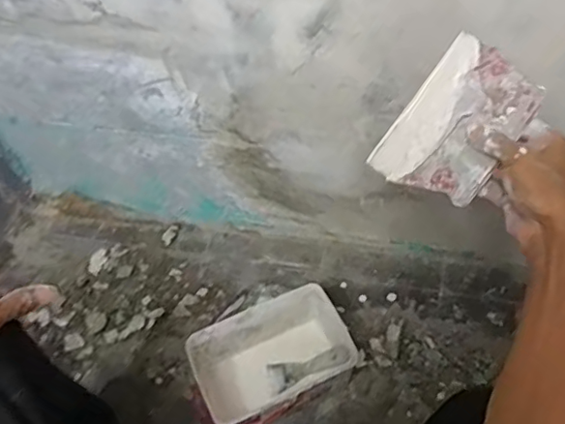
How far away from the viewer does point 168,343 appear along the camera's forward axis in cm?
109.0

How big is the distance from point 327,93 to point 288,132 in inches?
4.98

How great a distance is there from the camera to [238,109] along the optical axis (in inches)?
38.51

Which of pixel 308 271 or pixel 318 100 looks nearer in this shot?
pixel 318 100

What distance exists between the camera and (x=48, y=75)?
3.340ft

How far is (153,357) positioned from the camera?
3.533ft

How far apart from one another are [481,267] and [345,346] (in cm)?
36.0

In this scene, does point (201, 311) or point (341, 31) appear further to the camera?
point (201, 311)

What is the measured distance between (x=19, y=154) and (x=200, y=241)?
392 millimetres

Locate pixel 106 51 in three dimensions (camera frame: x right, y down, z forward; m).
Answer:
(-0.279, -0.262, 0.955)

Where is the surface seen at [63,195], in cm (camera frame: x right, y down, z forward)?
(-46.0, -3.8, 128.0)

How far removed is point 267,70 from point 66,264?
64.1 centimetres

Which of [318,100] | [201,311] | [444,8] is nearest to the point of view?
[444,8]

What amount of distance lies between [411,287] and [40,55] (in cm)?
78.9

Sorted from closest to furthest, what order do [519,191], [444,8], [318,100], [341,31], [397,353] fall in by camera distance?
1. [519,191]
2. [444,8]
3. [341,31]
4. [318,100]
5. [397,353]

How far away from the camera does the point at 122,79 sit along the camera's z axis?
985mm

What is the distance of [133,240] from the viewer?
127.0 centimetres

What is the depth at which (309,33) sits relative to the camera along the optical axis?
823 millimetres

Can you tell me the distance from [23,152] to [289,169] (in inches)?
21.42

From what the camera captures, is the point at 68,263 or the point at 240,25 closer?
the point at 240,25

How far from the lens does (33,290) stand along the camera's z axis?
570 mm

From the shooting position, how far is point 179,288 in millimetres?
1156

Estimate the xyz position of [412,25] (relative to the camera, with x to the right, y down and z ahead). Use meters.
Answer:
(0.185, -0.263, 0.760)
